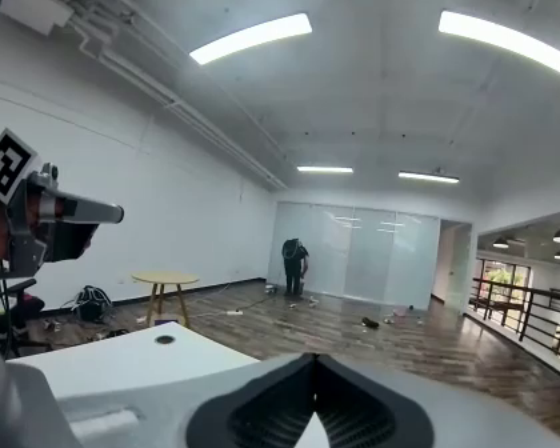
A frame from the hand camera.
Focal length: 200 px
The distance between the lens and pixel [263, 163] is 15.4 feet.
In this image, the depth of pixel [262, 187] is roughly 16.3 feet.
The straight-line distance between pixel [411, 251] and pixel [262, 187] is 12.4 feet.
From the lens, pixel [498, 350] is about 4.6 feet away.
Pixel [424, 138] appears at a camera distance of 10.3 feet.
